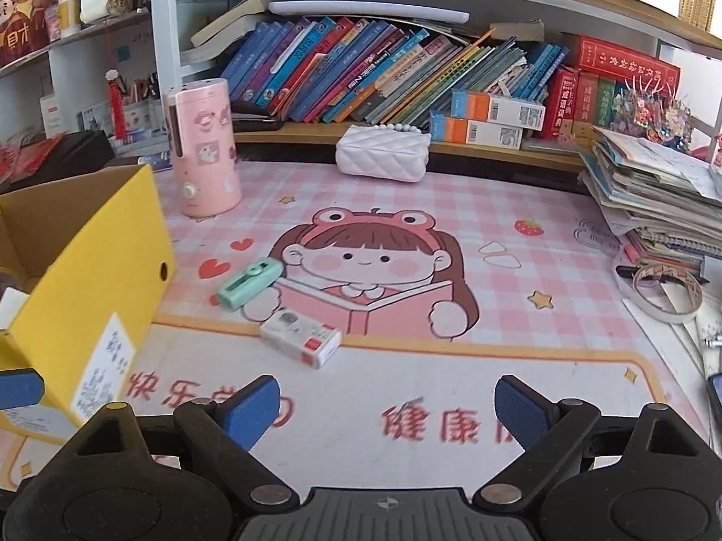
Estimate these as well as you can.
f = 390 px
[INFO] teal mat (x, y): Not visible
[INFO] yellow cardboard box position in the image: (111, 265)
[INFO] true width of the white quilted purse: 12.5 cm
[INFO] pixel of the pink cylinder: (203, 150)
